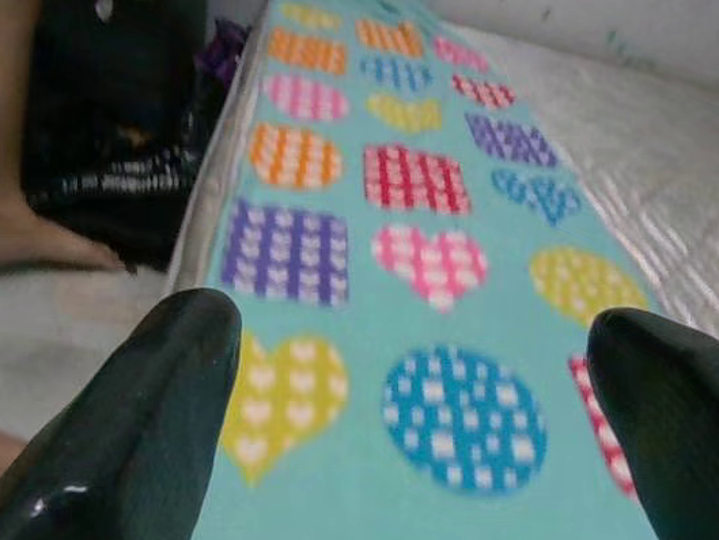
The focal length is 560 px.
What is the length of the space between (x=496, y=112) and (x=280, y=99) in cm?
36.8

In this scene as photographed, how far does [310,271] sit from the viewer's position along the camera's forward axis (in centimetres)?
49.4

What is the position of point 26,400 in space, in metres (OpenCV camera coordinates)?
(-0.475, 0.187, 0.802)

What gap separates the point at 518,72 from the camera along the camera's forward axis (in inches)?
43.39

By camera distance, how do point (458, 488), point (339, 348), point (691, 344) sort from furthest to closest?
point (339, 348) > point (458, 488) > point (691, 344)

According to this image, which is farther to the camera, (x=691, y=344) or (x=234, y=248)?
(x=234, y=248)

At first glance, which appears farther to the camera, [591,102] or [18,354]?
[591,102]

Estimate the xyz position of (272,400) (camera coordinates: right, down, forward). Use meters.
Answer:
(-0.059, 0.089, 0.379)

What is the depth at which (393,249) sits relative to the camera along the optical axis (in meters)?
0.547

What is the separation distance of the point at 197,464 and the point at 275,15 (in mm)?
997

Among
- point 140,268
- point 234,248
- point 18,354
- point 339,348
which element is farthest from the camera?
point 140,268

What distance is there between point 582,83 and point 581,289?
76.1 centimetres

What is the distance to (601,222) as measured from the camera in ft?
2.271

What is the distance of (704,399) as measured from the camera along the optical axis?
0.220ft

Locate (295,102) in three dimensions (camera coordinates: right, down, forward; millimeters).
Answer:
(-83, -221, 743)

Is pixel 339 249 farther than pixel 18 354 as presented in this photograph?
No

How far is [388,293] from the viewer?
497 millimetres

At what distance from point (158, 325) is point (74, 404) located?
0.019m

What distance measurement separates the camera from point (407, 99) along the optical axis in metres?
0.838

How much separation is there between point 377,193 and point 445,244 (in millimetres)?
102

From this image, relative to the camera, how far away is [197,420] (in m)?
0.079

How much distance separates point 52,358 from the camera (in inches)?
33.41

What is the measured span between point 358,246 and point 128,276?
604 millimetres
